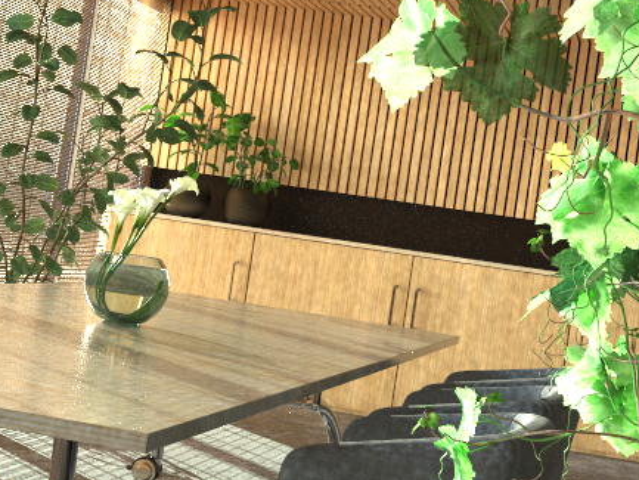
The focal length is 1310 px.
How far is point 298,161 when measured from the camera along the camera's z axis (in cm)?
1060

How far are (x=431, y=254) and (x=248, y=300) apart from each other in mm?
1449

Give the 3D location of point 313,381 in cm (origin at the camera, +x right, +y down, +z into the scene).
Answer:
(-1, 40, 375)

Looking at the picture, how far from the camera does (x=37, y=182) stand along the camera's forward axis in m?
9.13

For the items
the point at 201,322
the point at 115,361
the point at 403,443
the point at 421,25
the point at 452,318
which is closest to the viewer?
the point at 421,25

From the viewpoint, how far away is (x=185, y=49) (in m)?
10.9

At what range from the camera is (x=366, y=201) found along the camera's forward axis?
10652mm

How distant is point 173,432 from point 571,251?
1396 millimetres

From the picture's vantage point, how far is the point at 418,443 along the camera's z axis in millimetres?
3204

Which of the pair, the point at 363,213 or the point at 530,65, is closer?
the point at 530,65

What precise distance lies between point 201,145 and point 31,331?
639 cm

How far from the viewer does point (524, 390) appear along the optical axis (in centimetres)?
459

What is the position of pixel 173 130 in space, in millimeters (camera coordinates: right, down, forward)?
(-901, -682, 8290)

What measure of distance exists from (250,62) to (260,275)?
1.88 meters

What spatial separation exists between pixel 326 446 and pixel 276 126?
7.56 metres

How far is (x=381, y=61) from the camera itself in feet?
2.94

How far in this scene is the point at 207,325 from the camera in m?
5.07

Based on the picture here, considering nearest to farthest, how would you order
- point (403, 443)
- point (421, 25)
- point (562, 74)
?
point (562, 74)
point (421, 25)
point (403, 443)

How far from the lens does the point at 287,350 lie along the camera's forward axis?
4526 millimetres

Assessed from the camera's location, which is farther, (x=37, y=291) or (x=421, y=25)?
(x=37, y=291)

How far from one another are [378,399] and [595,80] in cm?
303

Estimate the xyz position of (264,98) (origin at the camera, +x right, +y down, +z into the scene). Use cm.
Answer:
(-44, -115, 1068)

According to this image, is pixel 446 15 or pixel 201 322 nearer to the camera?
pixel 446 15
